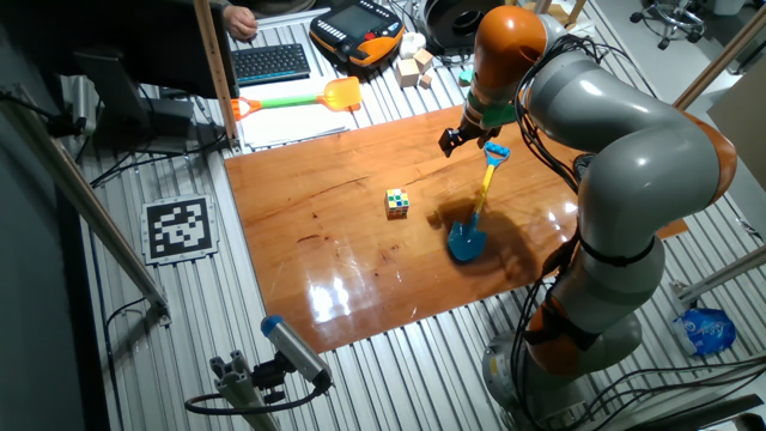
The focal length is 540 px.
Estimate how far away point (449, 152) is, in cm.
130.3
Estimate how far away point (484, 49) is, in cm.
99.1
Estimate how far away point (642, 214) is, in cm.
70.9
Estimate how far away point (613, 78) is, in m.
0.828
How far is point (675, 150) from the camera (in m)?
0.706
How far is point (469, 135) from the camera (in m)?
1.248
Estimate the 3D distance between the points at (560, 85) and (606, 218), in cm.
23.7
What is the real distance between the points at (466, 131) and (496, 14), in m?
0.319
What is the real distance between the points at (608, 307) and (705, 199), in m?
0.233
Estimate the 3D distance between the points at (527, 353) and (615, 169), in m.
0.420
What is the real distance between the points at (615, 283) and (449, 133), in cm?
53.7
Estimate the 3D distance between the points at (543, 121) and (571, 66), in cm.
9.3
